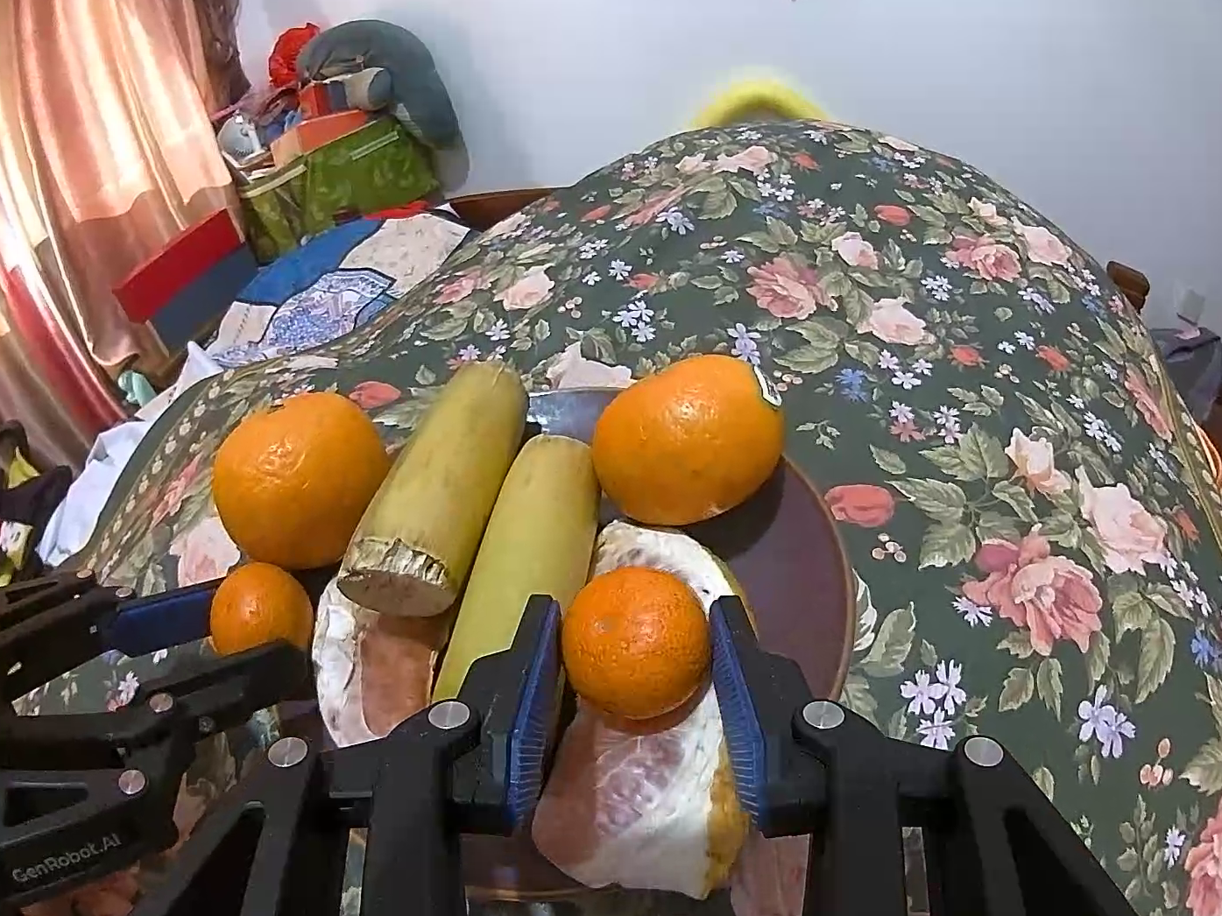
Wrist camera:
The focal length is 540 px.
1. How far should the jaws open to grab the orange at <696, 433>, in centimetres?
6.0 cm
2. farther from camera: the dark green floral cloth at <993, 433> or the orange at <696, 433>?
The dark green floral cloth
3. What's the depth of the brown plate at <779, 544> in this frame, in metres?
0.166 m
